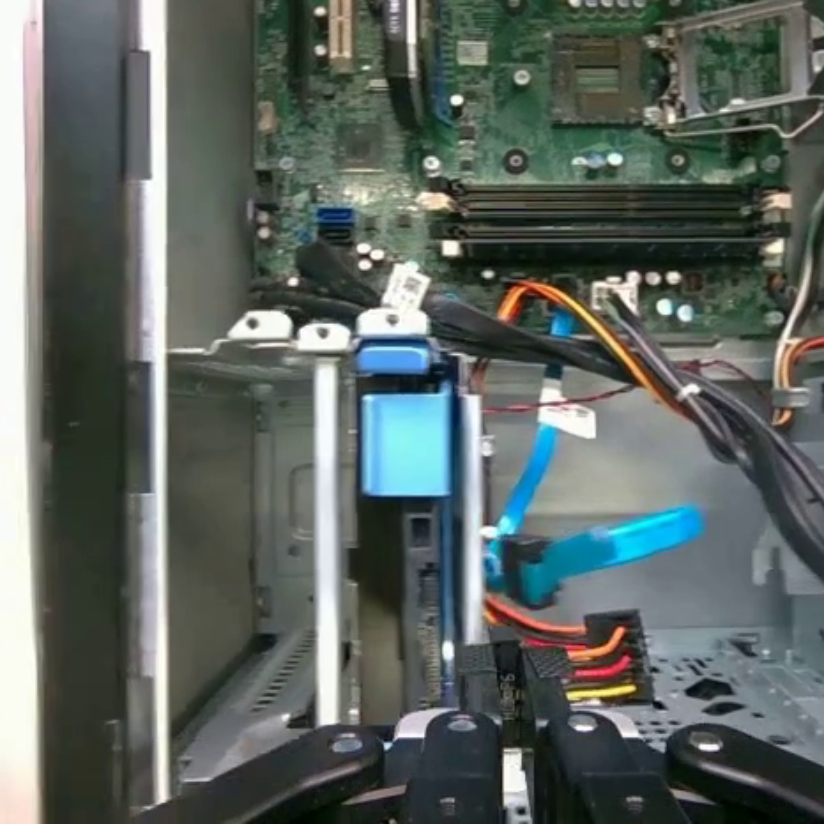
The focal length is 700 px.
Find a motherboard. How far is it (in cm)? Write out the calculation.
Position in the image: (462, 129)
Edge pixels: (257, 158), (784, 158)
Span in pixels = 784 − 257 = 527 px
Physical span ≈ 24.2 cm
Distance = focal length × physical span / span in pixels = 700 × 24.2 / 527 = 32.1 cm
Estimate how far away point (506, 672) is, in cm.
16.1
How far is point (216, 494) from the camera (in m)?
0.28
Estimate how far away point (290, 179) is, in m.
0.32
